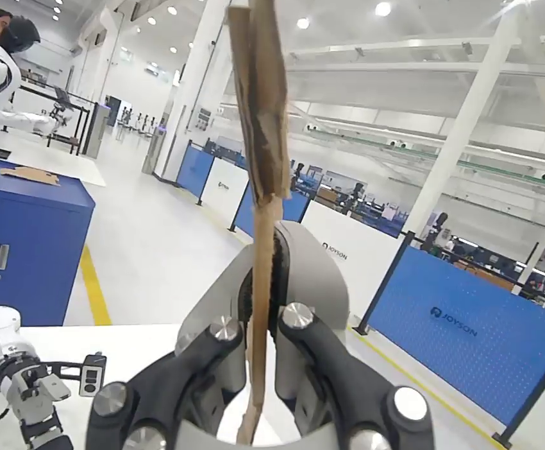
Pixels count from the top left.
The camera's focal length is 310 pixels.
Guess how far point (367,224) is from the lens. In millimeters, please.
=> approx. 3868 millimeters
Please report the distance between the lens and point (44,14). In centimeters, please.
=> approx. 603.6 centimeters
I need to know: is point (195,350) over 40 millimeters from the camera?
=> yes
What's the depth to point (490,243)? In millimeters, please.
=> approx. 4773 millimeters
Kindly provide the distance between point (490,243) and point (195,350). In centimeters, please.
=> approx. 578.6 centimeters
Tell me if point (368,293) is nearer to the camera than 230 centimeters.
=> no
